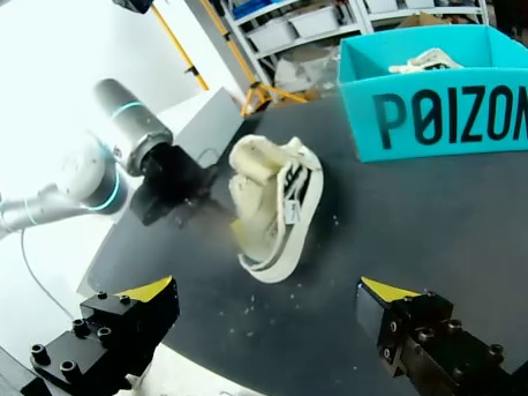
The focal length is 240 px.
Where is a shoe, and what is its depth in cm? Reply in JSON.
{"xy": [286, 174], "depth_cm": 35.8}
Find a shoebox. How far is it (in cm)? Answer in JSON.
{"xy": [430, 117], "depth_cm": 29.5}
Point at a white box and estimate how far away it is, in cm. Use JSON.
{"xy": [381, 5], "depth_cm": 138.0}
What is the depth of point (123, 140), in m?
0.302
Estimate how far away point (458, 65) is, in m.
0.360
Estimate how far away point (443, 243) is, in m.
0.253
